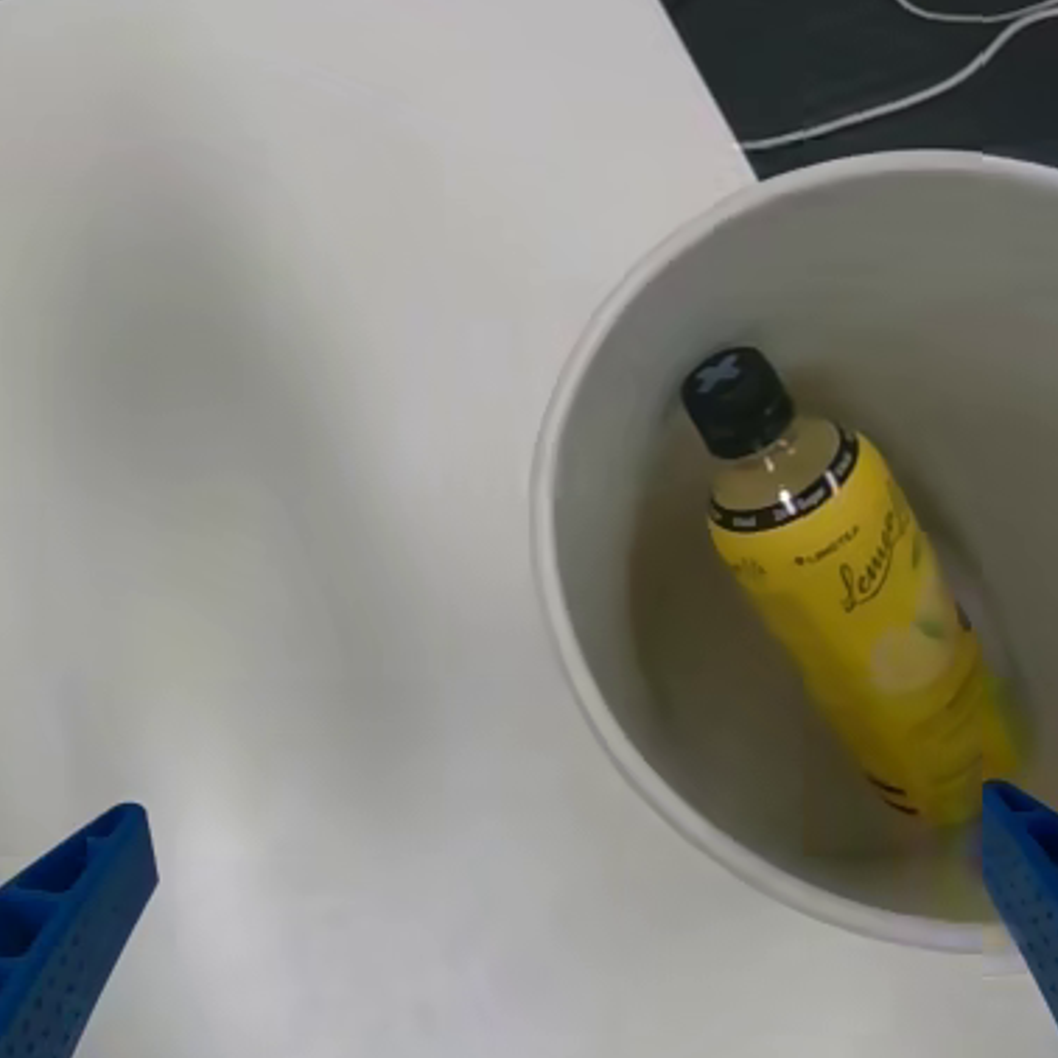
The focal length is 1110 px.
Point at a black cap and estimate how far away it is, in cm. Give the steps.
Location: (734, 401)
Endpoints: (712, 355), (763, 448)
Apparent span = √((763 − 712)² + (448 − 355)²) = 106 px
True span ≈ 3.4 cm
Depth = focal length × true span ÷ apparent span = 1110 × 3.4 ÷ 106 = 35.6 cm
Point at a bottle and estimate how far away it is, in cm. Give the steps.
Location: (815, 533)
Endpoints: (773, 631), (926, 532)
Apparent span = √((926 − 773)² + (631 − 532)²) = 182 px
True span ≈ 6.2 cm
Depth = focal length × true span ÷ apparent span = 1110 × 6.2 ÷ 182 = 37.8 cm
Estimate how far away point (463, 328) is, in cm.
56.8
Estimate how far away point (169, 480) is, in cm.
55.3
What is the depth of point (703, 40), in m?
1.53
